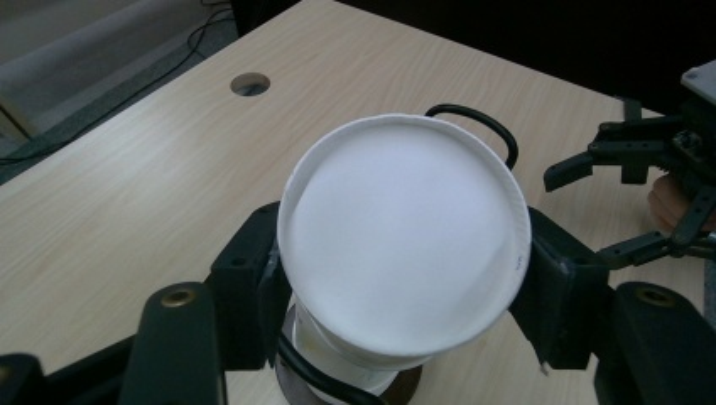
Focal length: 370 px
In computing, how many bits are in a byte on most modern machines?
Eight bits

Can you tell if the spot at x=61, y=284 is closer to the camera than the top paper cup @ x=402, y=230?
no

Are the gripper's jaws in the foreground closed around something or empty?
Closed around something

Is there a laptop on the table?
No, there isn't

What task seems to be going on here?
A gripper is grasping a white, round, cup-like object over a table.

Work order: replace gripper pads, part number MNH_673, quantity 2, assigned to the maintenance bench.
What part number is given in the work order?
MNH_673

